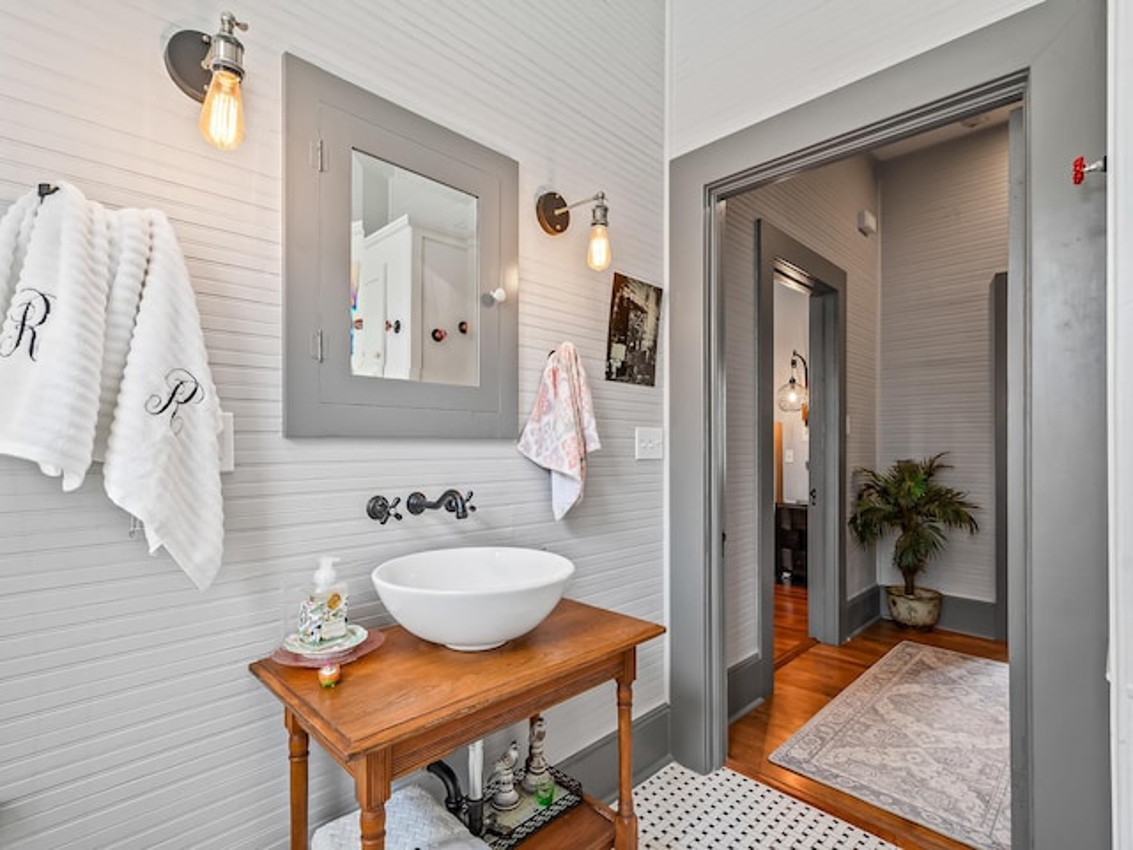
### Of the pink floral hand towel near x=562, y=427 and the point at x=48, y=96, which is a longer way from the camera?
the pink floral hand towel near x=562, y=427

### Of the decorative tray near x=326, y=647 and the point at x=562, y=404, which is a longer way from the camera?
the point at x=562, y=404

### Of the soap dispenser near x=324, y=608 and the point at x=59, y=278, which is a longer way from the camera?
the soap dispenser near x=324, y=608

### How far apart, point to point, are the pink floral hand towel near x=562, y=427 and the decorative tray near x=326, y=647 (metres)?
0.724 m

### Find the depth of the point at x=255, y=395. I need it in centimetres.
125.1 cm

